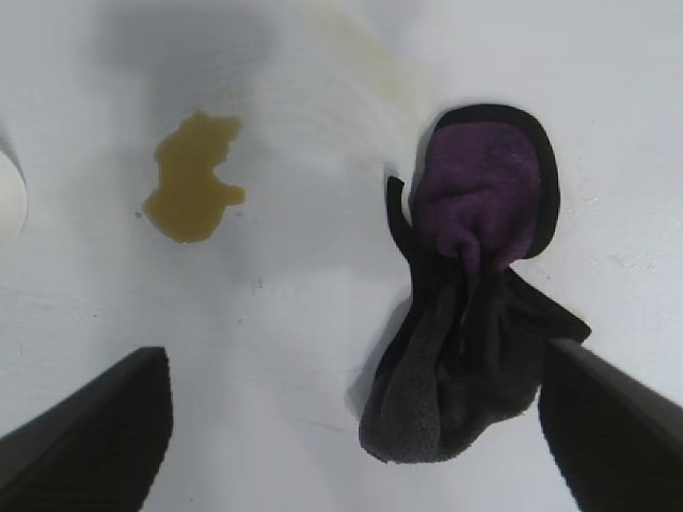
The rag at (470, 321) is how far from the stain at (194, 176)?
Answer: 161 mm
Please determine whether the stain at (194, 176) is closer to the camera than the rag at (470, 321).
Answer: no
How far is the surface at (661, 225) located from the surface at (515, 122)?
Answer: 78 mm
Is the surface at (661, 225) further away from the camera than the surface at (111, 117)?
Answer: no
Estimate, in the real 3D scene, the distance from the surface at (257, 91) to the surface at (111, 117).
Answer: 86 mm
